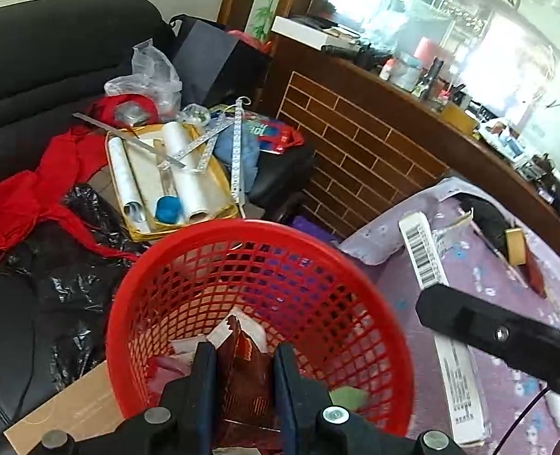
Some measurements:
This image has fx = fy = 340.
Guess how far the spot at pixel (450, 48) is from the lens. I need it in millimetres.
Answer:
903 mm
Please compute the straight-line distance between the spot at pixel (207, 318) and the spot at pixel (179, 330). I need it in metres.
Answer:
0.028 m
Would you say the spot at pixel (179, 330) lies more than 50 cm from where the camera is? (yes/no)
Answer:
No
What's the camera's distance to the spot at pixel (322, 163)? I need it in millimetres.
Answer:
1116 mm
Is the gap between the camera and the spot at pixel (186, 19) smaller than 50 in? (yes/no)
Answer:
Yes
